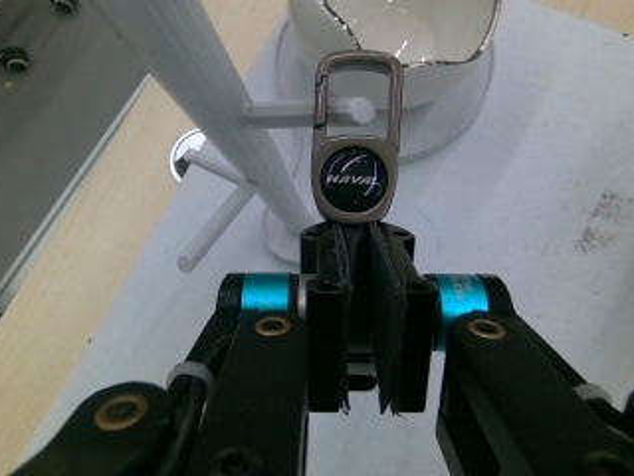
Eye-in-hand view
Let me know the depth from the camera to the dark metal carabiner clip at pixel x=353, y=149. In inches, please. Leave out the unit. 4.9
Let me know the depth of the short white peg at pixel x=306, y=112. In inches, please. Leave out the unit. 5.8
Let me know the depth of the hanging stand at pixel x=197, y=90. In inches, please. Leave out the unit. 5.2
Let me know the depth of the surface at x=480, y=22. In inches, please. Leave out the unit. 11.0
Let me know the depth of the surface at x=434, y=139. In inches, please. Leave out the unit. 12.3
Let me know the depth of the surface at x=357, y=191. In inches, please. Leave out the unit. 5.0
